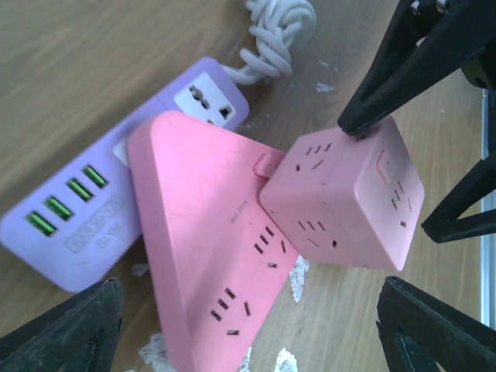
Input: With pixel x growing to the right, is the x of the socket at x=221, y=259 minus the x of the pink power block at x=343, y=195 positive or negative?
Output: Negative
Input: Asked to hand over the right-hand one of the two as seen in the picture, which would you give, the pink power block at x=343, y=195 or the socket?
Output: The pink power block
